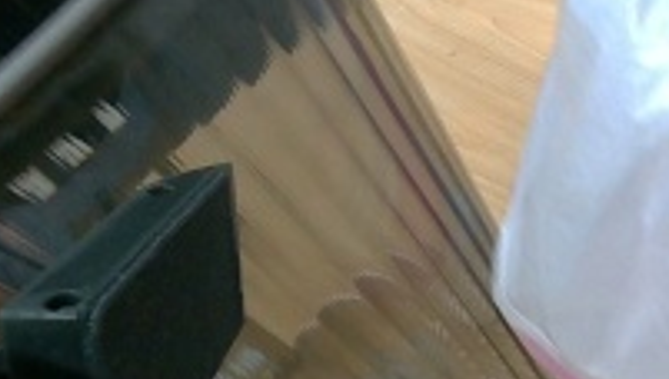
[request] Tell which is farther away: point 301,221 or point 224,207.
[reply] point 301,221
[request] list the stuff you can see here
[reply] a dark block with a hole in it, a shiny reflective surface, a whitish translucent-looking thing and a light wood-grain surface.
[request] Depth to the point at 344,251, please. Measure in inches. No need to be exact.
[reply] 7
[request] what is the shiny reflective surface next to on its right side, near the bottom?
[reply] a pale, whitish, soft-looking thing
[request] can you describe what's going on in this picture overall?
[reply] it's a tilted, slightly blurry close-up of a shiny surface with wavy, streaky reflections running across it. a dark block-shaped piece sticks in at the lower left, and something pale and whitish fills the right side. a light wood-look surface shows at the top between them.
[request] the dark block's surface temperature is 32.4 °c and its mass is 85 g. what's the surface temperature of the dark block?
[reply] the dark block's surface temperature is 32.4 °c.
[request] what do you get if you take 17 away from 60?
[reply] 60 minus 17 is 43.
